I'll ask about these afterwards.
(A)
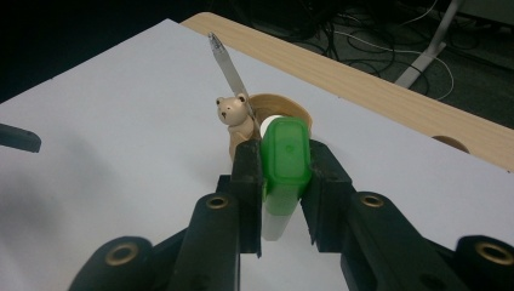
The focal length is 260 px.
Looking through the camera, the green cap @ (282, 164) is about 3.4 inches away.
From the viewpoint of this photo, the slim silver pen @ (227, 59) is 8.4 inches away.
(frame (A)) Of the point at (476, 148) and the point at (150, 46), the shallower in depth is the point at (476, 148).
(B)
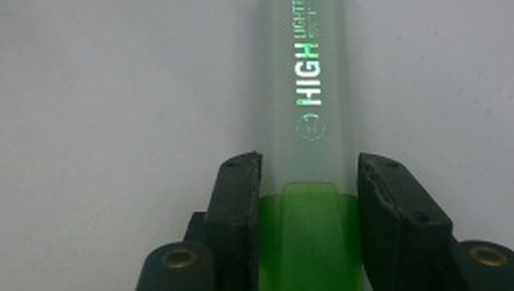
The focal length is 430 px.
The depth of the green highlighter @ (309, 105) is 3.7 inches.
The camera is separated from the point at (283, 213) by 3.3 inches.
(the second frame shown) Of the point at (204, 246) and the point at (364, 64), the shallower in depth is the point at (204, 246).
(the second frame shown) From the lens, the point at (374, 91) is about 5.1 inches away.
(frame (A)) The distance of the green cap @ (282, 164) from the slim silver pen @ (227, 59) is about 5.9 inches.
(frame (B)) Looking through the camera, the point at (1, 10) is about 5.8 inches away.
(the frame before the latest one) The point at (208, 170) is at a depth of 12.2 inches.
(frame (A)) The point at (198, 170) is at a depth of 12.3 inches.
